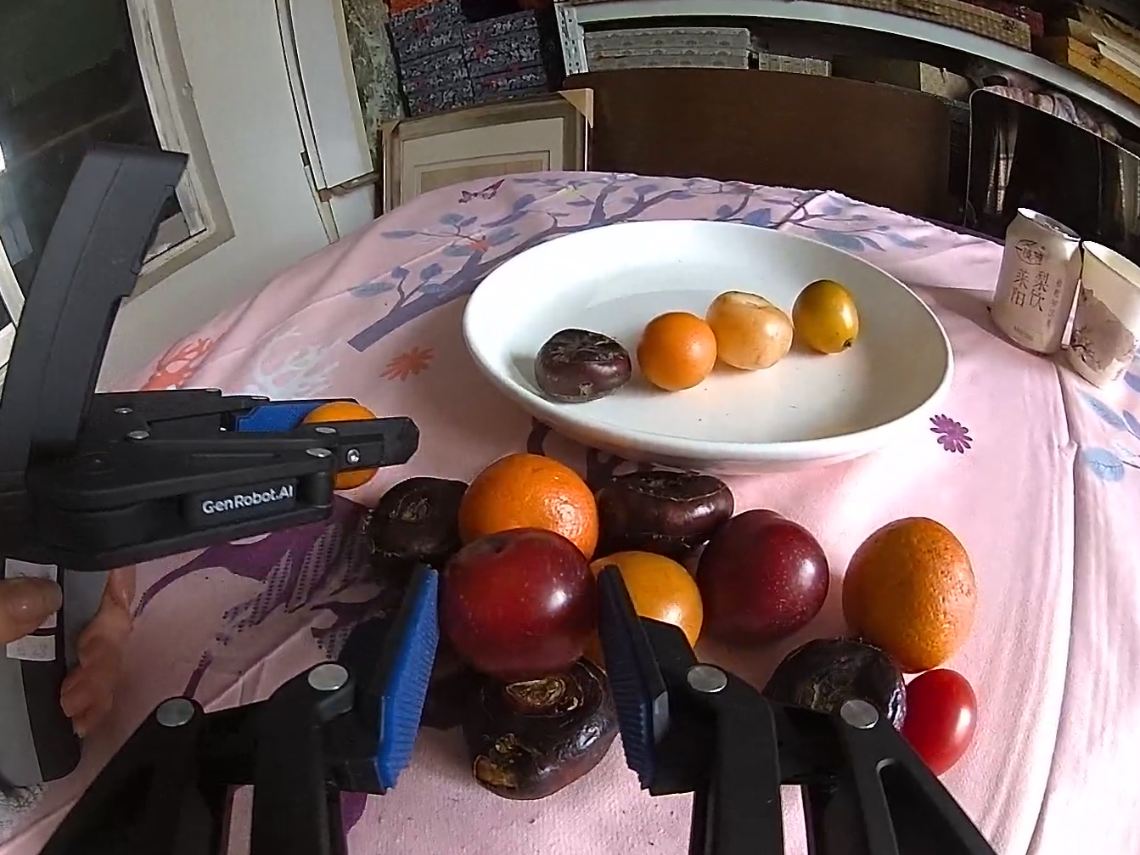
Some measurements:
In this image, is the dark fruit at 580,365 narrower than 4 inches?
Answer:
Yes.
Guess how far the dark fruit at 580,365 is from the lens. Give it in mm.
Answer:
219 millimetres from the camera.
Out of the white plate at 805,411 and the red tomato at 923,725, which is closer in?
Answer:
The red tomato is closest.
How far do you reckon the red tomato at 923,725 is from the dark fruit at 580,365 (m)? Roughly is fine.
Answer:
approx 0.18 metres
